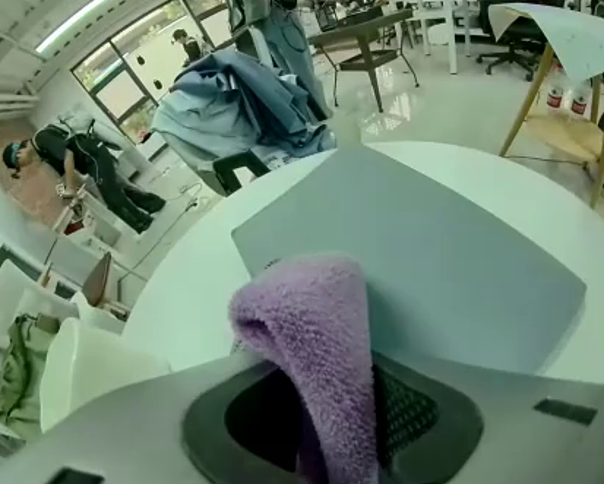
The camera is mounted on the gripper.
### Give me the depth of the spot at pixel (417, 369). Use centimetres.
Roughly 7.3 cm

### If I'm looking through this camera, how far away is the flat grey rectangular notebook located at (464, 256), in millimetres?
Roughly 105 mm

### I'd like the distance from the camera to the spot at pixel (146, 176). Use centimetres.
Roughly 335.7 cm

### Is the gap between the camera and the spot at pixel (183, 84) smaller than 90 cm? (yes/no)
Yes

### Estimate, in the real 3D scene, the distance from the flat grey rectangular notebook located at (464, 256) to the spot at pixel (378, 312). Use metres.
Roughly 0.058 m

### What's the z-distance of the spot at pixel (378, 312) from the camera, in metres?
Roughly 0.112 m

